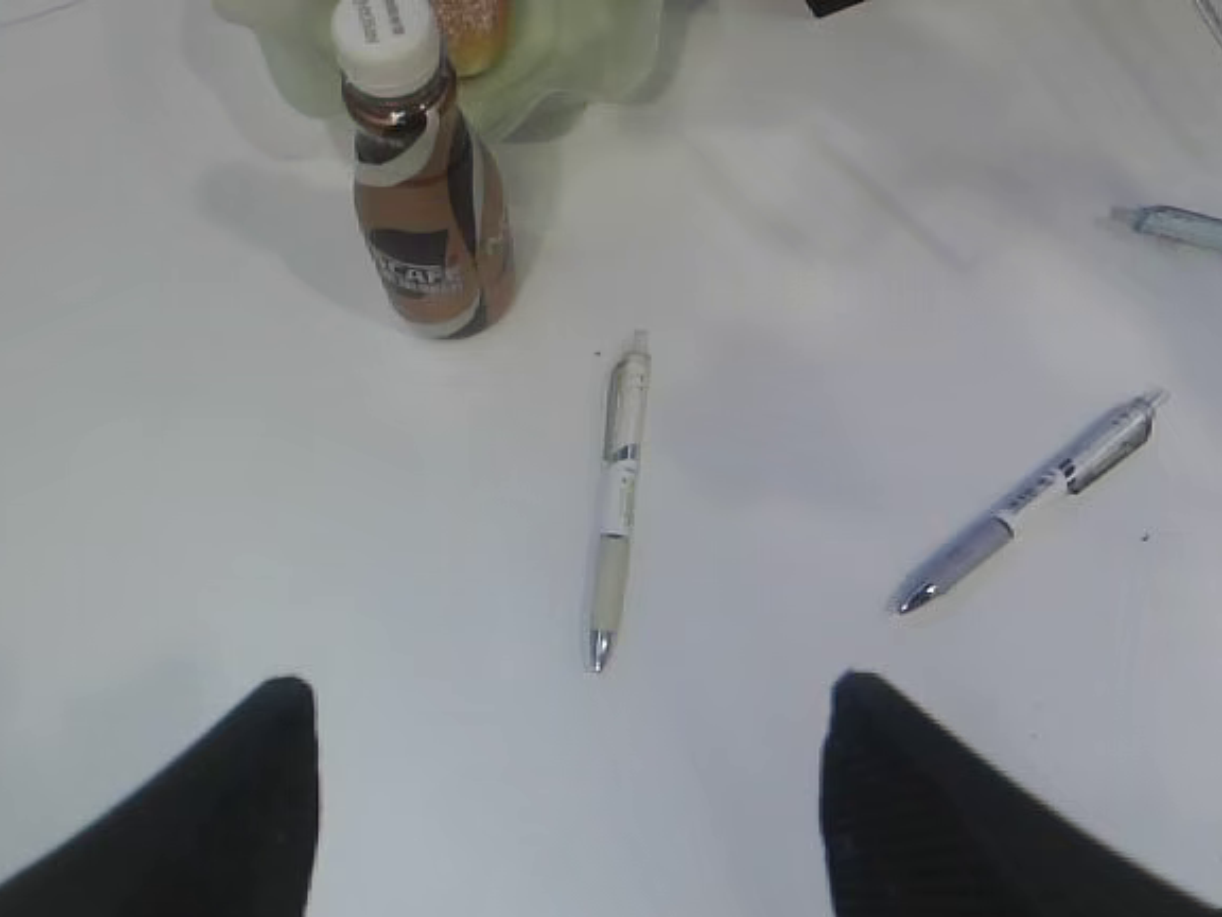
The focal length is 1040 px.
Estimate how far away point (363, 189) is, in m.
0.374
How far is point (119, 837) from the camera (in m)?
0.085
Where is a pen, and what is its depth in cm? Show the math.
Pixel: (1123, 429)
Endpoints: (895, 601), (1165, 399)
Size in pixels = √((1165 − 895)² + (601 − 399)²) = 337 px
True size ≈ 14.5 cm
Depth = focal length × true size ÷ size in pixels = 1040 × 14.5 ÷ 337 = 44.7 cm
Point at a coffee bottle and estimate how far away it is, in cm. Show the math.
Pixel: (429, 181)
Endpoints: (354, 176), (488, 154)
Size in pixels = √((488 − 354)² + (176 − 154)²) = 136 px
True size ≈ 4.9 cm
Depth = focal length × true size ÷ size in pixels = 1040 × 4.9 ÷ 136 = 37.5 cm
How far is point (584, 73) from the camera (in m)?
0.487
